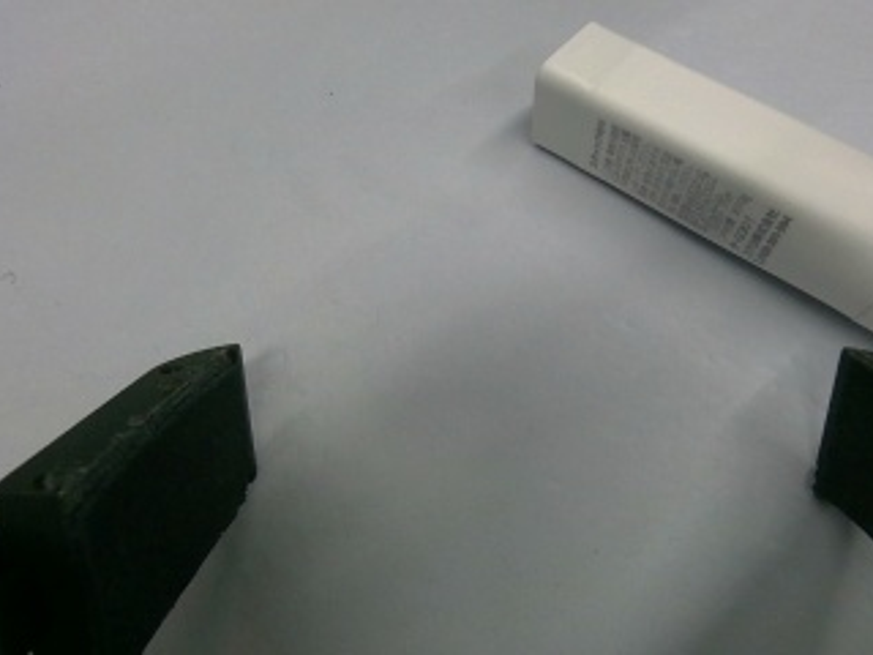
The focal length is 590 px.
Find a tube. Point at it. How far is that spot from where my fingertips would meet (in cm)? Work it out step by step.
Where the fingertips would meet: at (533, 367), depth ≈ 11.4 cm
Tube: at (778, 206), depth ≈ 9.7 cm
Ahead = object depth - fingertip depth = 9.7 - 11.4 = -1.7 cm
Right of the fingertips ≈ 3.9 cm
Down from the fingertips ≈ -2.8 cm
Total distance = √(ahead² + right² + down²) = √((-1.7)² + 3.9² + (-2.8)²) = 5.1 cm
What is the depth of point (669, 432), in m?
0.101
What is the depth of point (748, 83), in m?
0.137
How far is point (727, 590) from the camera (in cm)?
9.1
